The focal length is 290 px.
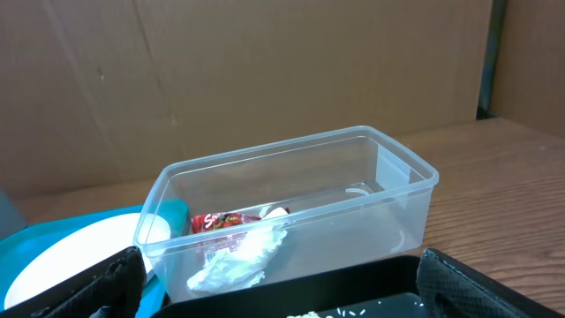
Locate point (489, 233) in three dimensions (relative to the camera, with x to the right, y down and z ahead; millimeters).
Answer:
(250, 91, 338)

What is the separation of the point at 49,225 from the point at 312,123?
512mm

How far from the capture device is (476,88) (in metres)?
0.615

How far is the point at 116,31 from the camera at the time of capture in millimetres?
505

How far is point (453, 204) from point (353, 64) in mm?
320

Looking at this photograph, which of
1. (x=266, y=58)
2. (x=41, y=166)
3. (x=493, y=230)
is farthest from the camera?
(x=41, y=166)

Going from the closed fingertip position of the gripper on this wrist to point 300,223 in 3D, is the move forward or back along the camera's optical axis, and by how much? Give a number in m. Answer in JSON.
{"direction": "forward", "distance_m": 0.186}

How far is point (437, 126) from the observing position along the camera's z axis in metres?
0.644

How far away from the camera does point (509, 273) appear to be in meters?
0.287

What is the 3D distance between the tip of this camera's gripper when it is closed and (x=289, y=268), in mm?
232

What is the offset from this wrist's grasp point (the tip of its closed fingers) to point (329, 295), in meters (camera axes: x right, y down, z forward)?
(0.048, 0.099, 0.182)

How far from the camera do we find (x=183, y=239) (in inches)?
10.31

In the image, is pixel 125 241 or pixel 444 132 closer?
pixel 125 241

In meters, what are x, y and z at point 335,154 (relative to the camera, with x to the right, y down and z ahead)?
(0.085, -0.006, 0.446)

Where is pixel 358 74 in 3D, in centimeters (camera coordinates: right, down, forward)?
(16.0, -16.8, 57.9)

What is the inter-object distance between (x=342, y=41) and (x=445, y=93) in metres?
0.258

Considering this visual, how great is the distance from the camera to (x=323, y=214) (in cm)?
27.8

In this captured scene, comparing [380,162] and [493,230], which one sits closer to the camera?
[493,230]

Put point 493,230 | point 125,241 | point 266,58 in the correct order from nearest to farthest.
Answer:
point 493,230
point 125,241
point 266,58

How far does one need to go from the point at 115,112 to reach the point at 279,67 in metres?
0.337

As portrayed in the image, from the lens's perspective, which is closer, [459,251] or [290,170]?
[459,251]

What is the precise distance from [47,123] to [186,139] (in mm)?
268

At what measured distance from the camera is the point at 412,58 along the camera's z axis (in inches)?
22.69

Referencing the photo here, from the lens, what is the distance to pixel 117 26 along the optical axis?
0.503 m

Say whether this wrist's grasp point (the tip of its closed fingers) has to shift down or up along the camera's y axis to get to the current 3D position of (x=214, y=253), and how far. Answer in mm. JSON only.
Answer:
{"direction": "down", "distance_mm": 60}

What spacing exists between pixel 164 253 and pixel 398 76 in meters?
0.542

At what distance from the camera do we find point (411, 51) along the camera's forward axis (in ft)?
1.871
